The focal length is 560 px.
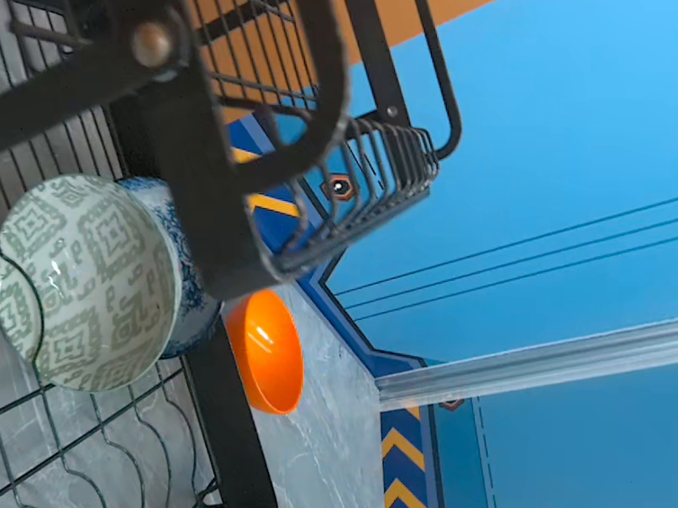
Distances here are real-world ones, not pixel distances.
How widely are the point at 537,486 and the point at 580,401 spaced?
14.0 cm

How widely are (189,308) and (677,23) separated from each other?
19.12 inches

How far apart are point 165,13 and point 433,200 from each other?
23.69 inches

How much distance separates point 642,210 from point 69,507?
0.68 metres

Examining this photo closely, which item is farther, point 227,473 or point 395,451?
point 395,451

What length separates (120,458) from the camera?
0.39 meters

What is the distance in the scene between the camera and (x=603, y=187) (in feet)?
2.26

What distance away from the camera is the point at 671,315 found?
2.872 feet

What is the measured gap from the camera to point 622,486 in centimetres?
82.7

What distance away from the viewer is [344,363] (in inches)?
33.59

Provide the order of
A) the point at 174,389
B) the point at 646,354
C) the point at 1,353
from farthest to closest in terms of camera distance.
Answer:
the point at 646,354 → the point at 174,389 → the point at 1,353

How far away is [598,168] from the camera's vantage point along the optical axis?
2.193 feet

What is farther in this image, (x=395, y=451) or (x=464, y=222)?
(x=395, y=451)

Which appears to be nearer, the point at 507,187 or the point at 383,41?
the point at 383,41

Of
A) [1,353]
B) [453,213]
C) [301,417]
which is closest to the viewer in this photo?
[1,353]

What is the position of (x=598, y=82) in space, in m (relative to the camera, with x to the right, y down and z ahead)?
(0.246, -0.154, 0.584)

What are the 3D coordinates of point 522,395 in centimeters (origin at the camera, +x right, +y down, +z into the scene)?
(28.9, 21.6, 94.9)

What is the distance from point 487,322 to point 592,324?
0.15m

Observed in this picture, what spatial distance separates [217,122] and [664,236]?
0.76 metres

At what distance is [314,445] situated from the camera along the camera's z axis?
2.253 ft

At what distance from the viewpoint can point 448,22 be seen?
530mm

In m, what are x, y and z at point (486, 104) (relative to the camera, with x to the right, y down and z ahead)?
(0.145, -0.141, 0.599)

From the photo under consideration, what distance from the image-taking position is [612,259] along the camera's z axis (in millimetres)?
784
